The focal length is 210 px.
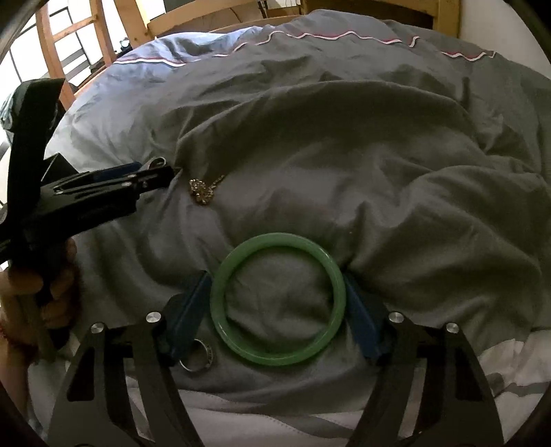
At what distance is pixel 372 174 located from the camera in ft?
0.429

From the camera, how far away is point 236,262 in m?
0.124

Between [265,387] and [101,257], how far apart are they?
15.5 centimetres

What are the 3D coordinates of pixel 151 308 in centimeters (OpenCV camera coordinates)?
(-7.9, 5.5, 11.1)

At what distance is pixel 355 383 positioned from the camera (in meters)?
0.070

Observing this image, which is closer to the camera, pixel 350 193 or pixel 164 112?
pixel 350 193

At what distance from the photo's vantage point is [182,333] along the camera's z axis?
0.072 m

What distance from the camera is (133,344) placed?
0.054 meters

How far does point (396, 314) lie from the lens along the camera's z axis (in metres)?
0.072

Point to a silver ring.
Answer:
(200, 356)

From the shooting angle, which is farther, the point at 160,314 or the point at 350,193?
the point at 350,193

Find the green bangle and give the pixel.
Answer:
(277,299)

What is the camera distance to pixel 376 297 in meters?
0.087

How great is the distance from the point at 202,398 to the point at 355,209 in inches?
5.05

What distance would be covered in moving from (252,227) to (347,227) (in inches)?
2.24

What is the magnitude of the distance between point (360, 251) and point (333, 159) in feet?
0.229

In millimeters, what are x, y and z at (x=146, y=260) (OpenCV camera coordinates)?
(-89, 26, 126)

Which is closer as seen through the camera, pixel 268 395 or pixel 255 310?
pixel 268 395

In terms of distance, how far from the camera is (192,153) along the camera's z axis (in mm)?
160
